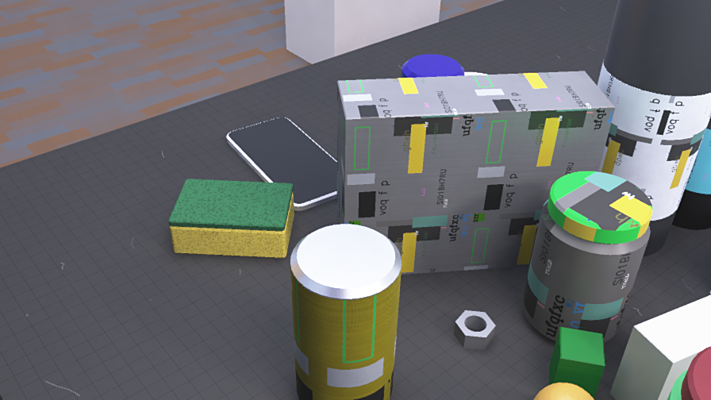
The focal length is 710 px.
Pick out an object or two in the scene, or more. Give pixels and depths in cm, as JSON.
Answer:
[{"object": "can", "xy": [345, 313], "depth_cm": 40.3}, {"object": "jar", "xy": [586, 254], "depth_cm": 47.1}, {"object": "phone", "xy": [288, 160], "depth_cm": 70.7}, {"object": "box", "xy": [463, 161], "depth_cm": 52.6}]

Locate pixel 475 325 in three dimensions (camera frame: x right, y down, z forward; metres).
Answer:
(0.091, 0.094, 0.538)

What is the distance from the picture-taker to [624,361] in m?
0.47

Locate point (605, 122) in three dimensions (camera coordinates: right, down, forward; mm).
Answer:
(183, -57, 521)

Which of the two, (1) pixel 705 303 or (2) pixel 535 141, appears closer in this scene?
(1) pixel 705 303

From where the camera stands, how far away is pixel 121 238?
61.8 centimetres

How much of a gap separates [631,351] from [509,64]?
1.726ft

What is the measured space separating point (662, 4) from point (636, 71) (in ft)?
0.17

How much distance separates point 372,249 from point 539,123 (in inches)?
6.87

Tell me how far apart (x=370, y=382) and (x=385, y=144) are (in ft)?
0.55

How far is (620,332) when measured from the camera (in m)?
0.54

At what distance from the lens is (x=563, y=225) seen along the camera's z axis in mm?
476

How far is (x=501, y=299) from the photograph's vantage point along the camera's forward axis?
0.57 metres

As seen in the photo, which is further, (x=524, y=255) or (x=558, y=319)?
(x=524, y=255)

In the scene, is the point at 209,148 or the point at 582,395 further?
the point at 209,148

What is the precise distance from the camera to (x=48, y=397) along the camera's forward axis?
482 mm

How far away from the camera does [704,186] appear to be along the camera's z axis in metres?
0.61

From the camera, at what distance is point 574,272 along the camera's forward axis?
483mm
